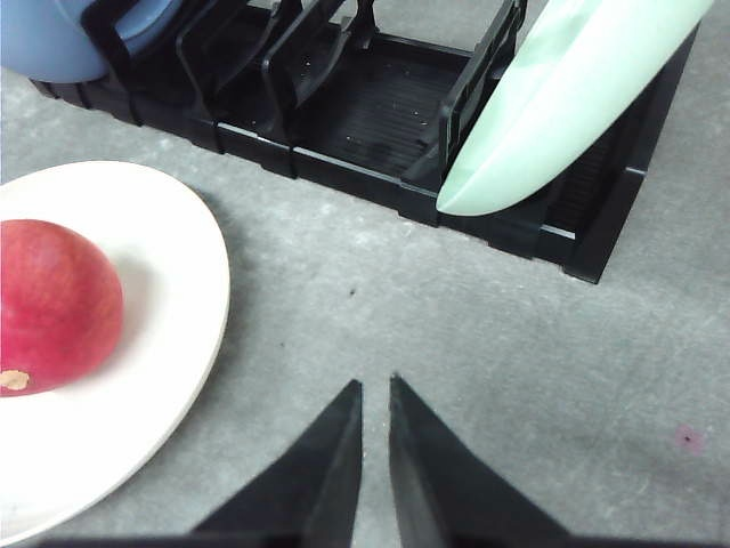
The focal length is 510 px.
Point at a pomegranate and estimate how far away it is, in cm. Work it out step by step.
Location: (53, 307)
Edges: (62, 226), (62, 385)
Apparent size = 385 − 226 = 159 px
Actual size ≈ 7.1 cm
Depth = focal length × actual size / apparent size = 510 × 7.1 / 159 = 22.8 cm
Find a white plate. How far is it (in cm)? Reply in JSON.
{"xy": [172, 285], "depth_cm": 27.6}
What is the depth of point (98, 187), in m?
0.301
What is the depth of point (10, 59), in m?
0.282
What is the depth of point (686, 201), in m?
0.264
